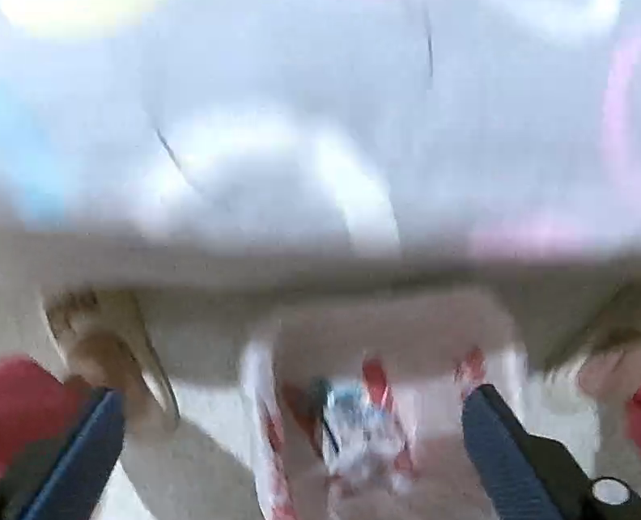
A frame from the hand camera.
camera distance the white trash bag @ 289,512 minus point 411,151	6.7 in
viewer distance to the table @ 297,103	6.8 in
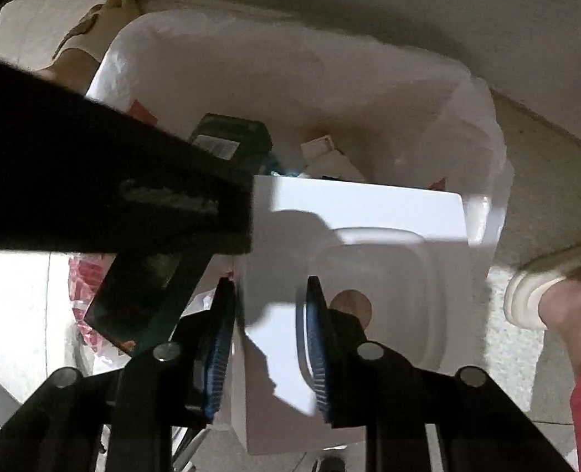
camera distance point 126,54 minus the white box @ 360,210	1.0 in
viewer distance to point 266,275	4.2 in
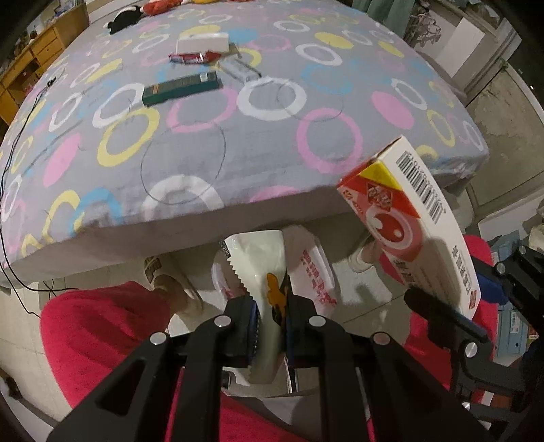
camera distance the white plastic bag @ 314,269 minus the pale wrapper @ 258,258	14.6 in
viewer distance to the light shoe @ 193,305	21.7 in
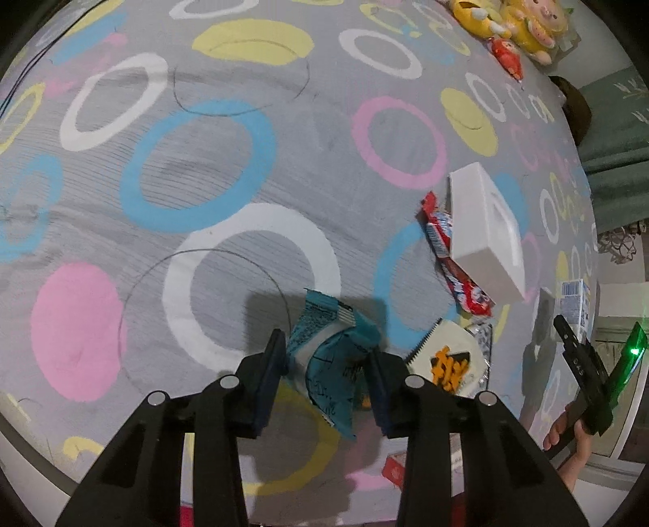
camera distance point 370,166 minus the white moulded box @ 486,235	1.4 in
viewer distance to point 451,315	7.6 in
